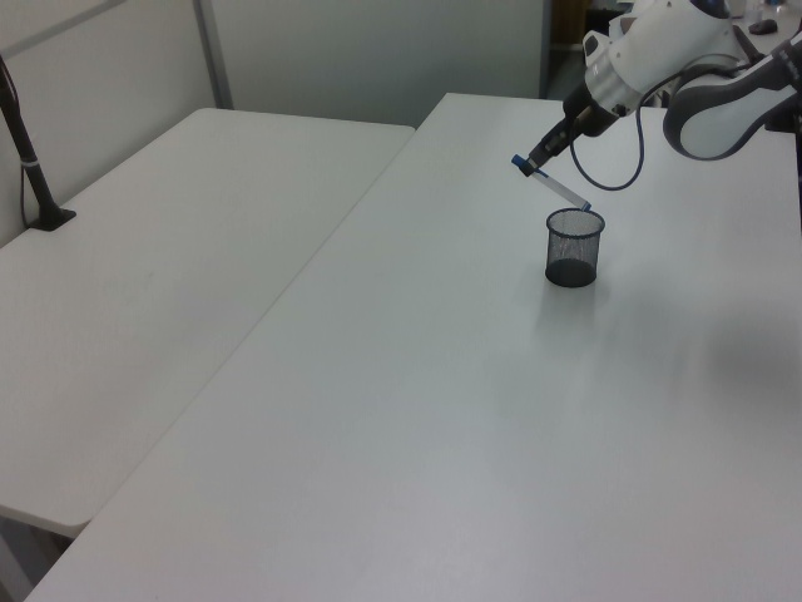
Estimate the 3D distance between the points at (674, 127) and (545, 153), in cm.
20.2
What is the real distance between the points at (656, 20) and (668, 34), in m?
0.024
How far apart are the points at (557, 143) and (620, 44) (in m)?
0.159
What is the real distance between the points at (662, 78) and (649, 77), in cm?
2.0
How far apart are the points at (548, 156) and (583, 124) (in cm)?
6.4
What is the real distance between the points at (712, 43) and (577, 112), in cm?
19.1
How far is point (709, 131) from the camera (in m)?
0.914
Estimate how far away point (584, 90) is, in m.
1.054
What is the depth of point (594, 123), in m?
1.059
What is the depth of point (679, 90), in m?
0.953
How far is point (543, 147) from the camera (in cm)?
108.9
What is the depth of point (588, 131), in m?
1.072
